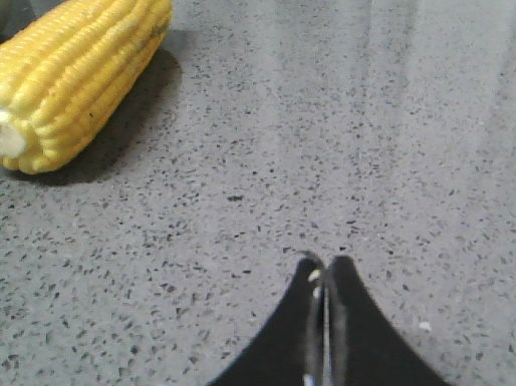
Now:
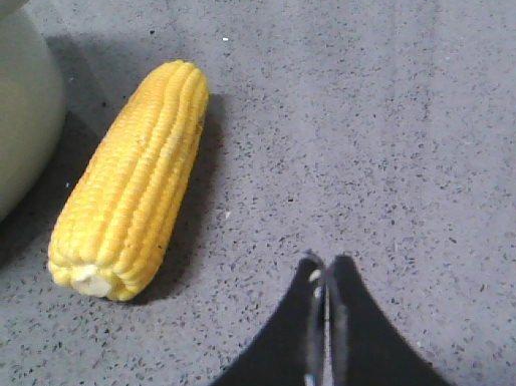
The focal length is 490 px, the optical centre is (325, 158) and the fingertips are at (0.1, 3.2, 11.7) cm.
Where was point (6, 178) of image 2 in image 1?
out of view
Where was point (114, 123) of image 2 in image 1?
[62, 4]
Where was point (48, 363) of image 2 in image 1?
out of view
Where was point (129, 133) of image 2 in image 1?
[75, 8]
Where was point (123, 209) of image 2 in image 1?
[54, 60]
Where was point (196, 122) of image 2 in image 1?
[153, 26]
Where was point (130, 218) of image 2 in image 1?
[60, 70]
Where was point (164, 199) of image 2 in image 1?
[104, 71]
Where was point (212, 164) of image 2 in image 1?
[165, 80]
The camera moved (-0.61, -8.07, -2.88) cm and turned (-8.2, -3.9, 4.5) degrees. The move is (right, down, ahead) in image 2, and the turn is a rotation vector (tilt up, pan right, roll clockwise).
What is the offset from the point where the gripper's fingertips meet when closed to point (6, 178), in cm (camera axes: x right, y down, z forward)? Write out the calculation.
Same point in image 1: out of view, so can't triangulate
Depth ≈ 24.7 cm
Right of the camera ≈ -15.9 cm
Down from the camera ≈ 1.0 cm
Offset = (right, down, depth) − fingertips = (-15.9, 1.0, 24.7) − (0.1, 3.2, 11.7) = (-16.0, -2.2, 13.0) cm
Between the fingers? no
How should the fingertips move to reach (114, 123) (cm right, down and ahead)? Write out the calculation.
Same point in image 1: (62, 4)
Lens distortion: small
Corrected for the turn = (62, 4) rotated by (8.2, 3.9, -4.5) degrees = (77, -49)
Parallax in y = -49 − 123 = -172 px
Pixels from centre = -49 − 158 = -207 px
Depth = (focal length × move down − pixels from centre × move ahead) ÷ parallax = (490 × (-8.07) − (-207) × (-2.88)) ÷ (-172) = (-3954.3 − 596.16) ÷ (-172) = -4550.46 ÷ (-172) = 26.5 cm
Right of the camera = (x − centre x) × depth ÷ focal length = (114 − 325) × 26.5 ÷ 490 = -11.4 cm
Down from the camera = (y − centre y) × depth ÷ focal length = (123 − 158) × 26.5 ÷ 490 = -1.9 cm
Offset = (right, down, depth) − fingertips = (-11.4, -1.9, 26.5) − (0.1, 3.2, 11.7) = (-11.5, -5.1, 14.8) cm
Between the fingers? no
